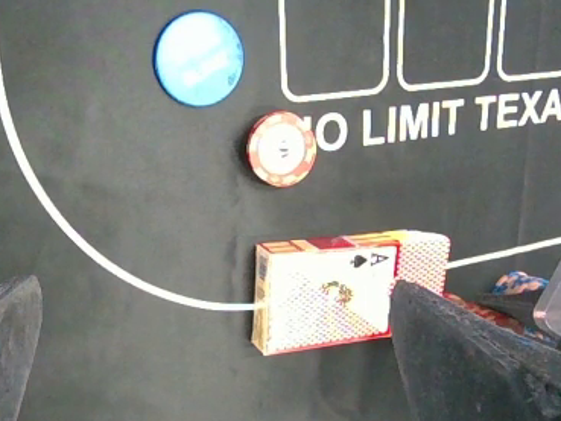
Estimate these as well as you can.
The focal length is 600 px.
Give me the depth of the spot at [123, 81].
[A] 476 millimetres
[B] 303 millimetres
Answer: [B]
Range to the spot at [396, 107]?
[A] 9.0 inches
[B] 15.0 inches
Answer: [B]
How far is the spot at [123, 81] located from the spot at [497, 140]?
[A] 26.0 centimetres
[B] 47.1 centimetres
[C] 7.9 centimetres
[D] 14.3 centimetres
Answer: [A]
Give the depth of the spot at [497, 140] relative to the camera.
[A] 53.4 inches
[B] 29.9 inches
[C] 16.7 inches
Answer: [C]
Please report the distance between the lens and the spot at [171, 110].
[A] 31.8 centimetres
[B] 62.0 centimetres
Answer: [A]
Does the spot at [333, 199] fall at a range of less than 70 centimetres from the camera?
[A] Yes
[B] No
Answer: [A]
